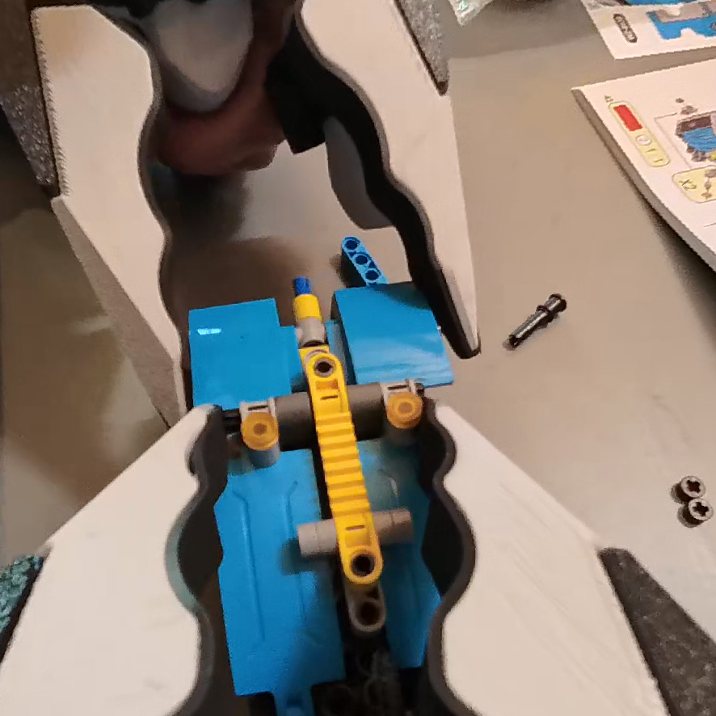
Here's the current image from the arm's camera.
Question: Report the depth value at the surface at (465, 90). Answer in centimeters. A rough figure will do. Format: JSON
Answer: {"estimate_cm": 32}

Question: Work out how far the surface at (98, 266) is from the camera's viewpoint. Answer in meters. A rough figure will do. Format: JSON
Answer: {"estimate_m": 0.16}

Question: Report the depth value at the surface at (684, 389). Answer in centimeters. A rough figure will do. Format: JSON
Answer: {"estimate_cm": 23}

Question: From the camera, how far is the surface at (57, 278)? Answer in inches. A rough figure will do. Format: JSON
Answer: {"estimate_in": 10}

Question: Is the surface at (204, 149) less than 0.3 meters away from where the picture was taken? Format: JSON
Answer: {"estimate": true}

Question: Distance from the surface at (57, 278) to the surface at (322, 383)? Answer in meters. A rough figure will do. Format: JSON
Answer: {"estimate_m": 0.15}

